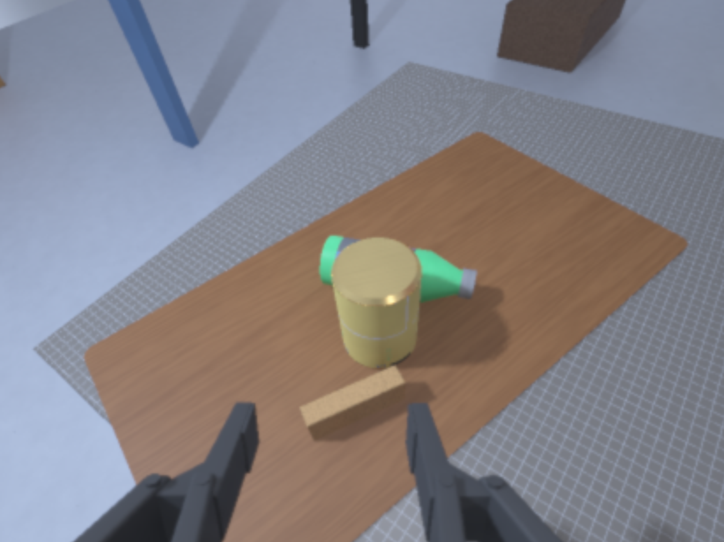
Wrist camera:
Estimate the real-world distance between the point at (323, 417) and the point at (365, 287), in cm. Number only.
11.3
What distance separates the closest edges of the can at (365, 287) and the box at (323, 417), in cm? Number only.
1.5
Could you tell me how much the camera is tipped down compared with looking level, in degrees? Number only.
48
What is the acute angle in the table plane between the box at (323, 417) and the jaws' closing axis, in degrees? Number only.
24
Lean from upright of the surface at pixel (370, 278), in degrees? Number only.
90
